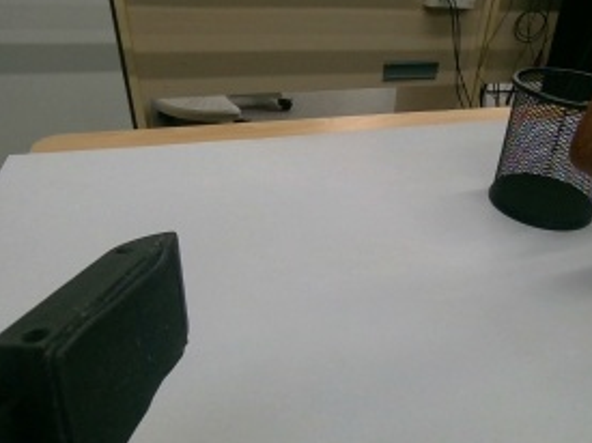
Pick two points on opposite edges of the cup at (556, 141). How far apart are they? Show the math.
Actual size ≈ 12.7 cm
Edges: (539, 227), (572, 69)
Size in pixels = √((572 − 539)² + (227 − 69)²) = 161 px
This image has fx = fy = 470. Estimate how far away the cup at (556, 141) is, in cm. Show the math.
Distance from the camera = focal length × actual size / size in pixels = 470 × 12.7 / 161 = 37.1 cm
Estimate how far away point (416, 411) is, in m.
0.211
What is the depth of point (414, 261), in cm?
30.6
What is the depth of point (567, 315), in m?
0.272
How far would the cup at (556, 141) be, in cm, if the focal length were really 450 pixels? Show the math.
Distance from the camera = focal length × actual size / size in pixels = 450 × 12.7 / 161 = 35.5 cm
